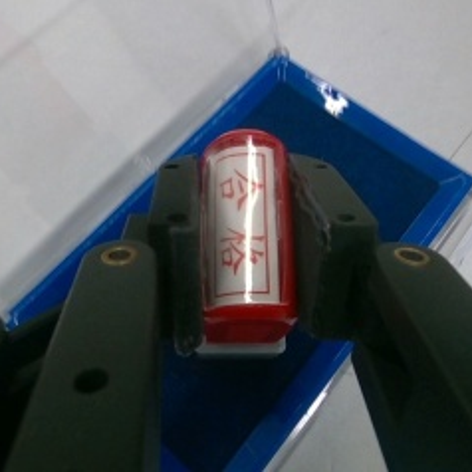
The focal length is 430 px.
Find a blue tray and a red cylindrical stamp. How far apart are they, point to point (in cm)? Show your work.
Blue tray: pixel (236, 403), depth ~ 11.8 cm
Red cylindrical stamp: pixel (244, 195), depth ~ 10.2 cm
Offset across the image ~ 5.6 cm
Depth offset = 11.8 - 10.2 = 1.6 cm
Straight-line distance = sqrt(offset across the image**2 + depth offset**2) = sqrt(5.6**2 + 1.6**2) = 5.8 cm
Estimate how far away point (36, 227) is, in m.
0.155
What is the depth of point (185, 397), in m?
0.120
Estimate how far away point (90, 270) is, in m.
0.075
